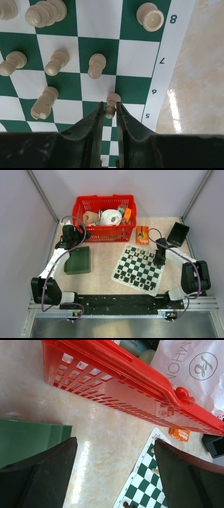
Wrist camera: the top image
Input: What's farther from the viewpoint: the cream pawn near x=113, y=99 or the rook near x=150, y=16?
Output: cream pawn
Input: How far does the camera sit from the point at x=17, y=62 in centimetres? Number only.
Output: 13.1
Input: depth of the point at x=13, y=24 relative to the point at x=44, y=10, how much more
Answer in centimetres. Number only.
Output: 3.6
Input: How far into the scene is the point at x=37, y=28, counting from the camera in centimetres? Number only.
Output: 12.5
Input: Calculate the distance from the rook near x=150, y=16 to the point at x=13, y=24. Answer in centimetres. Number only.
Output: 11.5
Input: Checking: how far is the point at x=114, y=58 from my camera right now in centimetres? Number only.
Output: 13.9
